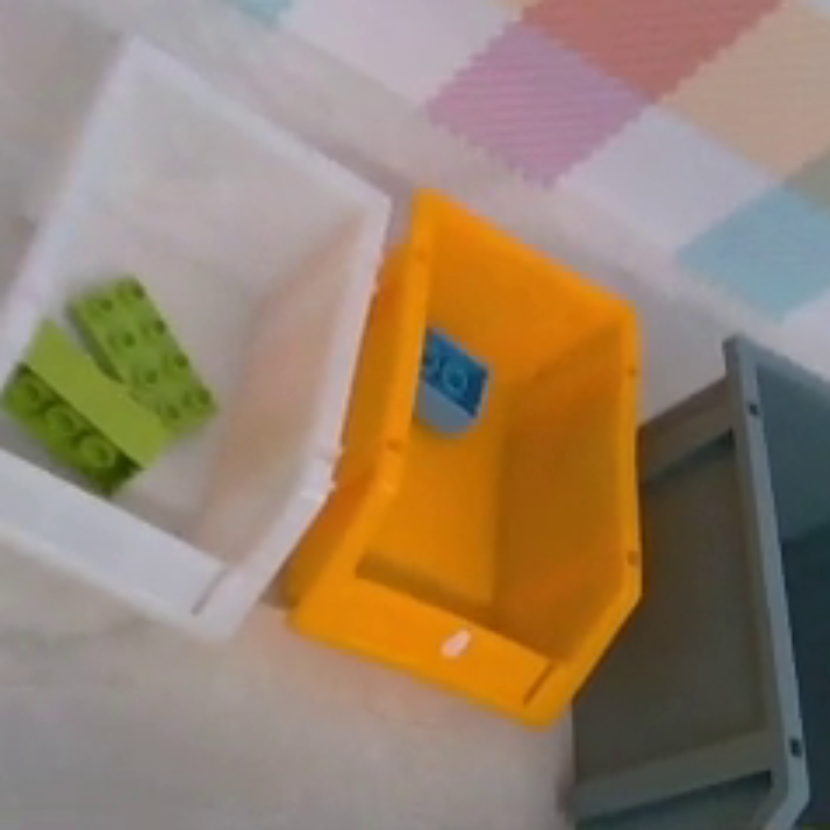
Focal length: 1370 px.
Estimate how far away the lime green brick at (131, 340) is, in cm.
51.7
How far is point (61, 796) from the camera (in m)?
0.443
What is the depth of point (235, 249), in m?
0.561
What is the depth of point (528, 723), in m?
0.527
